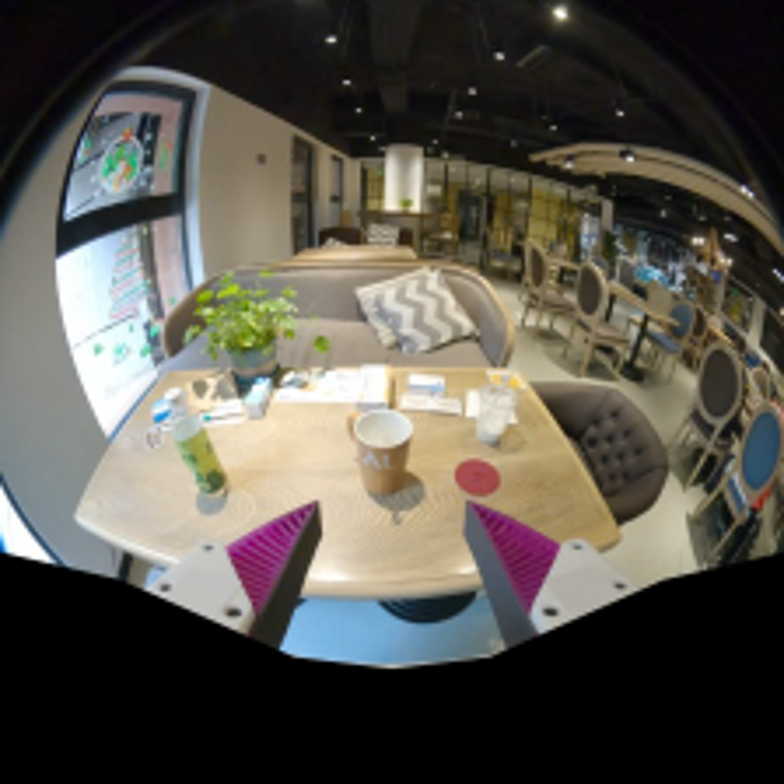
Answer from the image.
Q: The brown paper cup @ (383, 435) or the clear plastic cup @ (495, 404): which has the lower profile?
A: The clear plastic cup.
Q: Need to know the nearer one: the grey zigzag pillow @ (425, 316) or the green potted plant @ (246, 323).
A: The green potted plant.
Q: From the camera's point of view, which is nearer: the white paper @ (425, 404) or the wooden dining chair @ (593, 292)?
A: The white paper.
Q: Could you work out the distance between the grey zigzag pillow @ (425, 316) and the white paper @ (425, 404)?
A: Approximately 812 millimeters.
